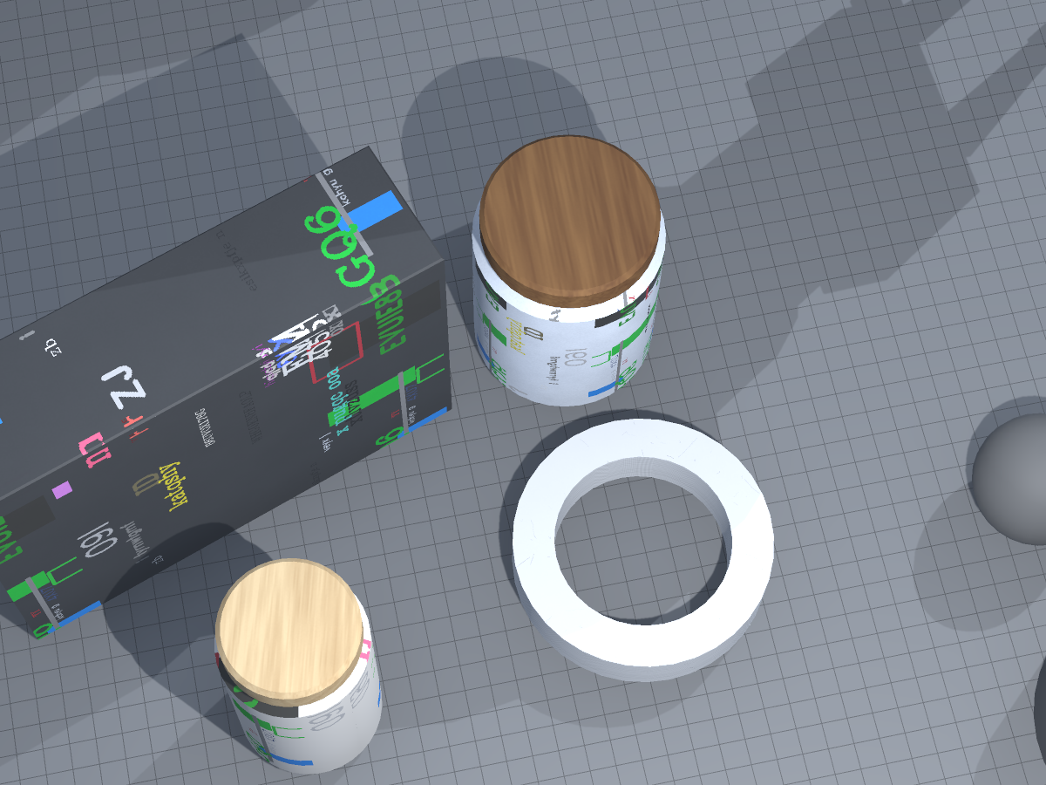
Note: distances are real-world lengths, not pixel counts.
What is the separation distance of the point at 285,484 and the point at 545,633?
0.424ft

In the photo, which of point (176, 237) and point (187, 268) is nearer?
point (187, 268)

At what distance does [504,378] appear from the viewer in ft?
3.346

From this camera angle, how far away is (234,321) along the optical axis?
2.873 feet

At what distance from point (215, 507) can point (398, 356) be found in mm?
105

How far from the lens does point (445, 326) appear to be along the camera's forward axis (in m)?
0.944

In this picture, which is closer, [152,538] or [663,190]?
[152,538]

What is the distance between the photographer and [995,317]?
1.048m

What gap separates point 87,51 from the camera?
1098mm

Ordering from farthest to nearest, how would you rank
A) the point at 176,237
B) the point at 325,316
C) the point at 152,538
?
the point at 176,237 > the point at 152,538 > the point at 325,316

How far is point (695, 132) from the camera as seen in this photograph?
1084 mm

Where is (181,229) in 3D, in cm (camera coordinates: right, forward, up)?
(-15.8, 106.2, 7.5)

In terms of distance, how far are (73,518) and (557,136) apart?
0.251 m

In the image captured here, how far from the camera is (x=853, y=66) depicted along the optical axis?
109.9 cm

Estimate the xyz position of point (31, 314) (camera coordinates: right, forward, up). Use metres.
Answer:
(-0.223, 1.044, 0.035)

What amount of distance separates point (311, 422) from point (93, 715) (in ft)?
0.517

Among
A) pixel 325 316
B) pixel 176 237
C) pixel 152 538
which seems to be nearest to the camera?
pixel 325 316

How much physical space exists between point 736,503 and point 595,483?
6.5 centimetres

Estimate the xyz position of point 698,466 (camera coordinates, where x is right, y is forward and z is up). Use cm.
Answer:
(7.6, 99.3, -3.2)

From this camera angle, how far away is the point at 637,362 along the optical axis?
3.343ft

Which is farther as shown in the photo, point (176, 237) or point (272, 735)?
point (176, 237)

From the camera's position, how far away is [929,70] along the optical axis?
3.603 ft

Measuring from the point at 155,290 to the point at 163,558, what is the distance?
0.503 ft
